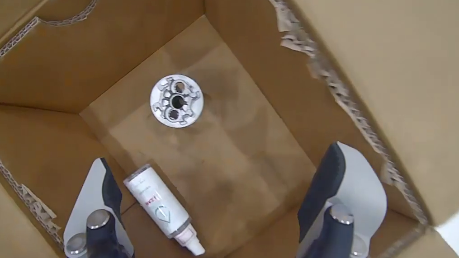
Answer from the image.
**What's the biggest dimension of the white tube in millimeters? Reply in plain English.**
Along its longest axis, the white tube measures 138 mm.

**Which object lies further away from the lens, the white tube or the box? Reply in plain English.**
Looking at the white tube and the box, the one further back is the white tube.

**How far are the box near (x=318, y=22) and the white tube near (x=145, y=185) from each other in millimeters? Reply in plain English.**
Straight-line distance, the box near (x=318, y=22) to the white tube near (x=145, y=185): 250 mm.

